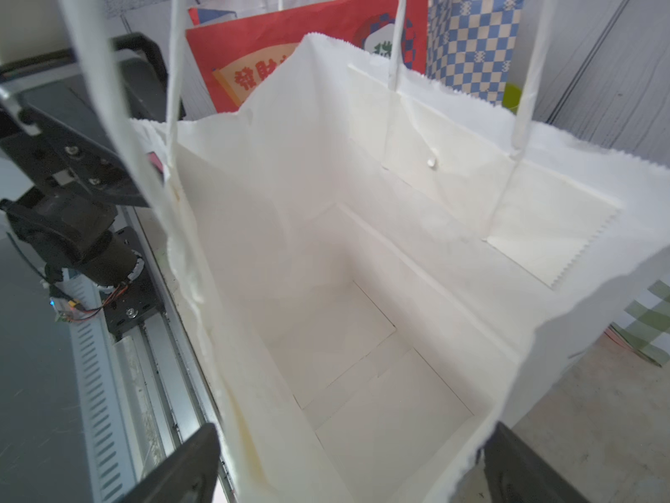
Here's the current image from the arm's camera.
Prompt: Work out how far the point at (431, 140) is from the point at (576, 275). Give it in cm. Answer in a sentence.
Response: The point at (576, 275) lies at a distance from the point at (431, 140) of about 9.3 cm.

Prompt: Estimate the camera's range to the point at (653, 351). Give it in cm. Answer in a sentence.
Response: From where the picture was taken, the point at (653, 351) is about 25.1 cm away.

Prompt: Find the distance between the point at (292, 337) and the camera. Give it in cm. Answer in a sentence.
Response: The estimated depth of the point at (292, 337) from the camera is 34.1 cm.

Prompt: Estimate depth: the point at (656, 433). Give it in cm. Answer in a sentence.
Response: The point at (656, 433) has a depth from the camera of 22.6 cm.

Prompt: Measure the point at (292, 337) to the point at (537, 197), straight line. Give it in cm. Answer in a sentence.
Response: distance from the point at (292, 337) to the point at (537, 197) is roughly 29.0 cm

